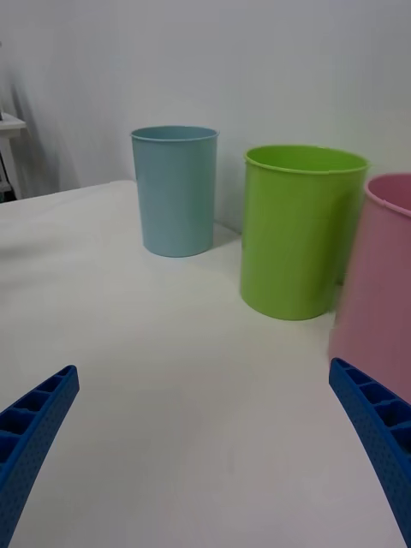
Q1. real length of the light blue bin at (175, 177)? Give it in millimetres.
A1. The estimate for the length of the light blue bin at (175, 177) is 263 mm.

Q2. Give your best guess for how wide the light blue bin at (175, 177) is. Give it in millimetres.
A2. The light blue bin at (175, 177) is approximately 142 mm in width.

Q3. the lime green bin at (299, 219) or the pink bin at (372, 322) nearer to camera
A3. Between the lime green bin at (299, 219) and the pink bin at (372, 322), the one that comes first in depth is the pink bin.

